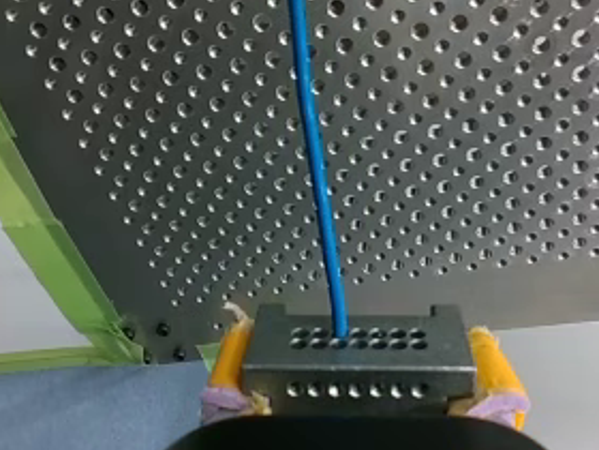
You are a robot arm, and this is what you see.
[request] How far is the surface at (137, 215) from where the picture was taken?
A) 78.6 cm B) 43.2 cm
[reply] B
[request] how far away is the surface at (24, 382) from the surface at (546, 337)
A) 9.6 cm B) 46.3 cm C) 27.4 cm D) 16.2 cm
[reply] B
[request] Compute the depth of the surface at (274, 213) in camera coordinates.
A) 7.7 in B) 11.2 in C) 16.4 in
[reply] C
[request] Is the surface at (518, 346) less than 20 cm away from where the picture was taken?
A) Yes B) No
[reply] B
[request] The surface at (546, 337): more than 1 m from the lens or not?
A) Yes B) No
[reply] B
